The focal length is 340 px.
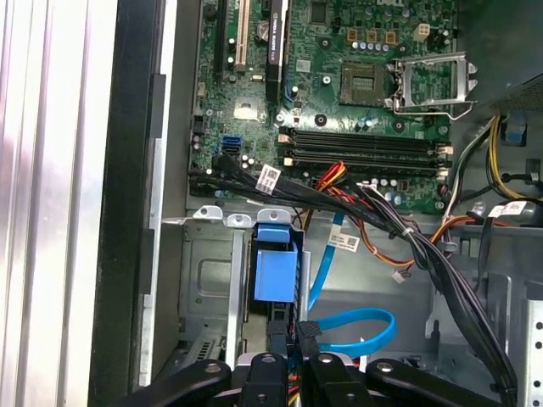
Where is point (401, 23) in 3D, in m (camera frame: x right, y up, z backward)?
(0.128, 0.179, -0.324)

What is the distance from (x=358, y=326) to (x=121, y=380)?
23.9 centimetres

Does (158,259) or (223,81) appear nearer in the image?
(158,259)

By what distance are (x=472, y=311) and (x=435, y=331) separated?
6.3 centimetres

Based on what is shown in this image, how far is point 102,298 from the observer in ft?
0.513

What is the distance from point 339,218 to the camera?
0.888ft

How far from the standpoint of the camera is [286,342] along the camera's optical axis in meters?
0.146

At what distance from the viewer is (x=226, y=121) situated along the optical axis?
0.318m

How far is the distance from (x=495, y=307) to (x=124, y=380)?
31.3cm

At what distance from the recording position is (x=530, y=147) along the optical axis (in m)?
0.333

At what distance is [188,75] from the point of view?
0.292 m

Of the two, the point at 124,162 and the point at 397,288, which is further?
the point at 397,288

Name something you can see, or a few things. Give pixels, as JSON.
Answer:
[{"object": "blue flat wire", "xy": [373, 346]}]

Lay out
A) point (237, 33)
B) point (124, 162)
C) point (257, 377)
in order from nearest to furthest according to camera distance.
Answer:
point (257, 377), point (124, 162), point (237, 33)

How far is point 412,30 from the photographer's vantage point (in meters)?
0.323

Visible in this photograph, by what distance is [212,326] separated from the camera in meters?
0.326

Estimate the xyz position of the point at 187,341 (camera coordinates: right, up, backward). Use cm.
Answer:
(-7.9, -13.0, -32.4)

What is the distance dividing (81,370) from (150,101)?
30.0 centimetres
